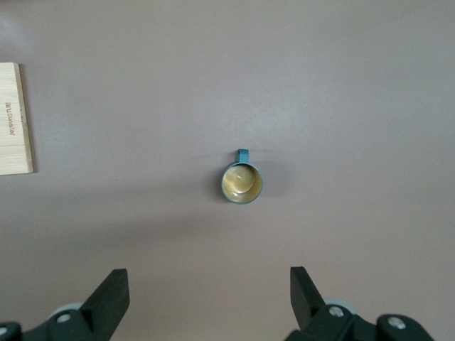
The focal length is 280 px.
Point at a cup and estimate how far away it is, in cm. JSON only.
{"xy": [242, 179], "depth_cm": 61.8}
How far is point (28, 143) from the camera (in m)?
0.604
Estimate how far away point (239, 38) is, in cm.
59.5
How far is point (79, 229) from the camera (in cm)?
63.1
